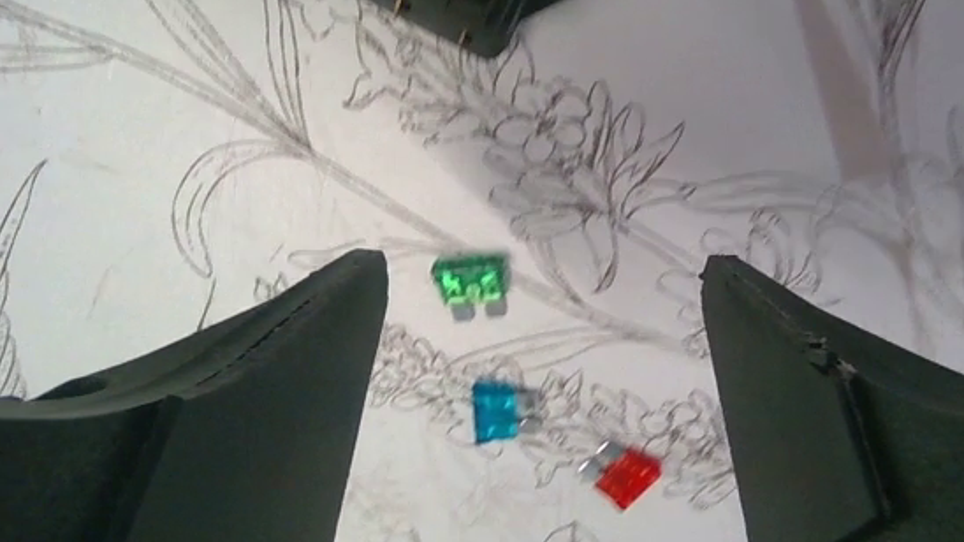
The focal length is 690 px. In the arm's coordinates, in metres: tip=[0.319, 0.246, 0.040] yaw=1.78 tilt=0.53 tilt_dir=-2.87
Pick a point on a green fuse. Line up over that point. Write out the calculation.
Green fuse: at (468, 280)
Where the gripper would land: (537, 210)
Offset right in the picture ≈ -0.018 m
Offset up in the picture ≈ -0.020 m
Picture right, in the arm's axes = (cos(yaw), sin(yaw)) = (cos(1.78), sin(1.78)) = (-0.208, 0.978)
Picture up, in the arm's axes = (-sin(yaw), cos(yaw)) = (-0.978, -0.208)
Move = offset right × picture right + offset up × picture up = -0.018 × (-0.208, 0.978) + (-0.020) × (-0.978, -0.208) = (0.023, -0.013) m
New position = tip + move = (0.319, 0.246) + (0.023, -0.013) = (0.342, 0.233) m
Length of the move = √(0.023² + (-0.013)²) = 0.026 m
Lined up to begin with (within 0.02 m)? 0.026 ≥ 0.02, so no
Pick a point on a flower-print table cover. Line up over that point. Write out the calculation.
Flower-print table cover: at (827, 65)
Where the gripper would land: (537, 210)
Offset right in the picture ≈ 0.069 m
Offset up in the picture ≈ 0.039 m
Picture right, in the arm's axes = (cos(yaw), sin(yaw)) = (cos(1.78), sin(1.78)) = (-0.208, 0.978)
Picture up, in the arm's axes = (-sin(yaw), cos(yaw)) = (-0.978, -0.208)
Move = offset right × picture right + offset up × picture up = 0.069 × (-0.208, 0.978) + 0.039 × (-0.978, -0.208) = (-0.052, 0.059) m
New position = tip + move = (0.319, 0.246) + (-0.052, 0.059) = (0.267, 0.305) m
Length of the move = √((-0.052)² + 0.059²) = 0.079 m
Lined up to begin with (within 0.02 m)? 0.079 ≥ 0.02, so no
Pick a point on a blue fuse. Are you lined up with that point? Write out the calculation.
Blue fuse: at (503, 407)
Where the gripper would land: (537, 210)
Offset right in the picture ≈ -0.011 m
Offset up in the picture ≈ -0.060 m
Picture right, in the arm's axes = (cos(yaw), sin(yaw)) = (cos(1.78), sin(1.78)) = (-0.208, 0.978)
Picture up, in the arm's axes = (-sin(yaw), cos(yaw)) = (-0.978, -0.208)
Move = offset right × picture right + offset up × picture up = -0.011 × (-0.208, 0.978) + (-0.060) × (-0.978, -0.208) = (0.061, 0.002) m
New position = tip + move = (0.319, 0.246) + (0.061, 0.002) = (0.380, 0.248) m
Length of the move = √(0.061² + 0.002²) = 0.061 m
Lined up (within 0.02 m)? 0.061 ≥ 0.02, so no
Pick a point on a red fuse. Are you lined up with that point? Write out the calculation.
Red fuse: at (621, 470)
Where the gripper would land: (537, 210)
Offset right in the picture ≈ 0.024 m
Offset up in the picture ≈ -0.084 m
Picture right, in the arm's axes = (cos(yaw), sin(yaw)) = (cos(1.78), sin(1.78)) = (-0.208, 0.978)
Picture up, in the arm's axes = (-sin(yaw), cos(yaw)) = (-0.978, -0.208)
Move = offset right × picture right + offset up × picture up = 0.024 × (-0.208, 0.978) + (-0.084) × (-0.978, -0.208) = (0.077, 0.041) m
New position = tip + move = (0.319, 0.246) + (0.077, 0.041) = (0.396, 0.287) m
Length of the move = √(0.077² + 0.041²) = 0.087 m
Lined up (within 0.02 m)? 0.087 ≥ 0.02, so no
